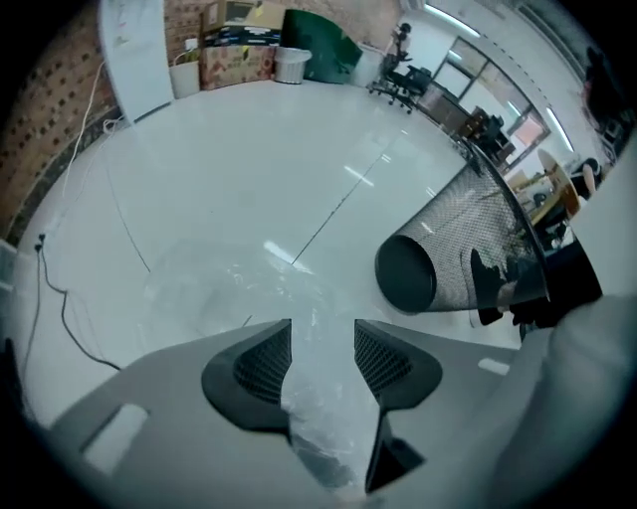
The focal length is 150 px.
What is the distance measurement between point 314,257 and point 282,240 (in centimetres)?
7.3

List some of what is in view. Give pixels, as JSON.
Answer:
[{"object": "wastebasket", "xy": [449, 267]}]

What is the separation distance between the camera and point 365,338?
0.082 meters

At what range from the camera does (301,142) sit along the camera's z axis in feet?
1.480

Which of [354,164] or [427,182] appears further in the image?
[427,182]

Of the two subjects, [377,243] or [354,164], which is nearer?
[377,243]

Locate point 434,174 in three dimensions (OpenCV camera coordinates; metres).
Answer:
(0.658, -0.439, 0.692)

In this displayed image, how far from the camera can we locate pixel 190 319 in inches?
7.67

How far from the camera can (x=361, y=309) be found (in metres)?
0.281

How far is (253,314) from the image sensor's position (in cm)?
23.2

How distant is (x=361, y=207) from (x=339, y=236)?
124mm

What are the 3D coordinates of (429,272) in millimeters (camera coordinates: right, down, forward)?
(291, 61, 348)

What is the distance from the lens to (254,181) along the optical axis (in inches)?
13.10

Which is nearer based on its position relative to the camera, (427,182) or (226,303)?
(226,303)

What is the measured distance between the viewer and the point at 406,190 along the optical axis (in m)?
0.504

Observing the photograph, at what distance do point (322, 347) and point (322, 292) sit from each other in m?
0.100

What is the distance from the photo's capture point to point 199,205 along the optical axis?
270 mm

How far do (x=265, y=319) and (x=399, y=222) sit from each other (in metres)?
0.425
